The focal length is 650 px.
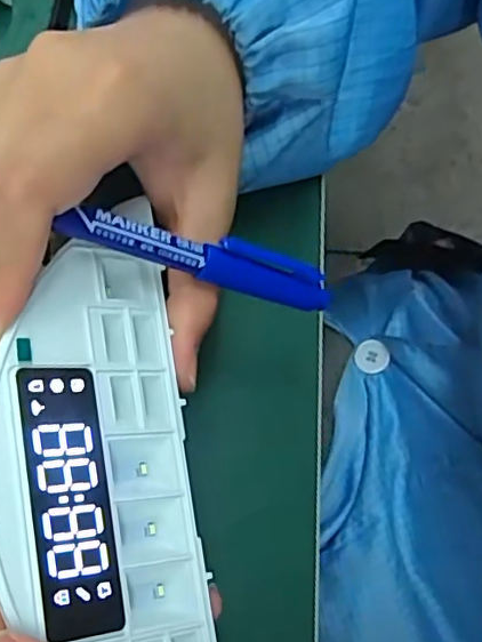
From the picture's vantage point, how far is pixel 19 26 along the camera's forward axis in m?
0.311

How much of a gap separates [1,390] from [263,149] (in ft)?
0.451

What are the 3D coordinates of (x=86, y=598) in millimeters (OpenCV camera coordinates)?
(-41, 74, 157)

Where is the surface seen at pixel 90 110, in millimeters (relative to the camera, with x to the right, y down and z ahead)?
(-40, -51, 174)

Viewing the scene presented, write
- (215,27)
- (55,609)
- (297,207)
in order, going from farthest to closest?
(297,207) → (215,27) → (55,609)

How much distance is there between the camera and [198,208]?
21.5 cm

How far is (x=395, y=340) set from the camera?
407mm

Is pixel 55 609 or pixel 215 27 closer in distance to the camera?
pixel 55 609

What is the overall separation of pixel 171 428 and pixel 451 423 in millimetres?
225

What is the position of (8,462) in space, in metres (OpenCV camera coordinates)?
(-0.062, 0.038, 0.161)

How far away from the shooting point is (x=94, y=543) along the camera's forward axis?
0.539ft

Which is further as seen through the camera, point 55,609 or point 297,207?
point 297,207

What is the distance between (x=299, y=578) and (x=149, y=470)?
0.098 meters

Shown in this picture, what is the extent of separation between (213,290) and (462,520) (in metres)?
0.235

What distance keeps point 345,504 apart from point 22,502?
269mm

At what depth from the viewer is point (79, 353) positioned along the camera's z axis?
0.604ft

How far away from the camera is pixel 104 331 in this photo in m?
0.194

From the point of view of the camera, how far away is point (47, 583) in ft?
0.503

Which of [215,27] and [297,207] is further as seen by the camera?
[297,207]

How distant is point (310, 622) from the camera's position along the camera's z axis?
24.3cm

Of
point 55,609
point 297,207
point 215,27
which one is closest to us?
point 55,609

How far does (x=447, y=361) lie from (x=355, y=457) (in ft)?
0.241

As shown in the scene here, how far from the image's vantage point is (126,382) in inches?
7.54
